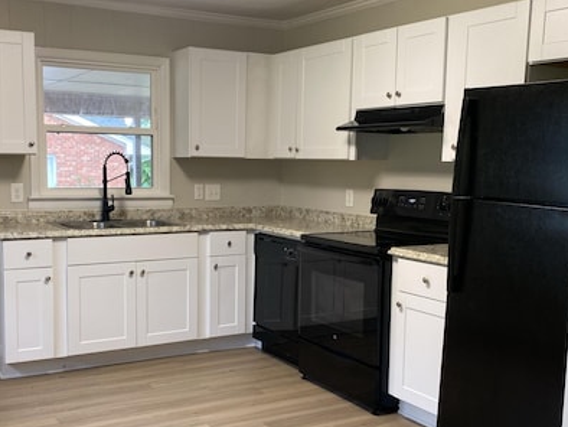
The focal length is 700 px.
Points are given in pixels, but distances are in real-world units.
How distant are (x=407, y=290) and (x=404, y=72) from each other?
1250 millimetres

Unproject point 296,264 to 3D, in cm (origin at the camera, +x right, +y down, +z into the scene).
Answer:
(7, 31, 426)

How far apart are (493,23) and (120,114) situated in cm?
251

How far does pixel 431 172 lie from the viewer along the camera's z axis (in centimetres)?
413

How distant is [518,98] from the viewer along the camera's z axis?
267 centimetres

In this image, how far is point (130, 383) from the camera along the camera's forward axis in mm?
3944

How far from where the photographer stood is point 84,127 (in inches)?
181

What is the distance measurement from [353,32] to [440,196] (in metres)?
1.36

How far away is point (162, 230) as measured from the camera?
4290 millimetres

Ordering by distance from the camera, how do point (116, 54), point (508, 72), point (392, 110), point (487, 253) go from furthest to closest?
point (116, 54) → point (392, 110) → point (508, 72) → point (487, 253)

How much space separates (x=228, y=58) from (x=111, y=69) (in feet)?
2.63

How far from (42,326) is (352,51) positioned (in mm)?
2443

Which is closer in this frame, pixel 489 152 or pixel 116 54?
pixel 489 152

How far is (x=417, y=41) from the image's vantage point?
3806 millimetres

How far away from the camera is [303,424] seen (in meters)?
3.39

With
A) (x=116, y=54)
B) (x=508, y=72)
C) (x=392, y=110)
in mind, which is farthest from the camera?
(x=116, y=54)

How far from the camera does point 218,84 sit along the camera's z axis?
4.81 metres

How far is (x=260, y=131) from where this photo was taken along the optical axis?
5027mm

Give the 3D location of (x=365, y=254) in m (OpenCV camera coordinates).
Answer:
(0.41, 0.21, 3.55)

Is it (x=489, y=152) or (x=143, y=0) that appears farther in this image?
(x=143, y=0)

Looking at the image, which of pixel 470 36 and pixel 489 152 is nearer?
pixel 489 152

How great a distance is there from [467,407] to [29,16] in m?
3.44

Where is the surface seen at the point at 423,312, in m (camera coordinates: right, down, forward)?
(0.64, 0.46, 3.28)
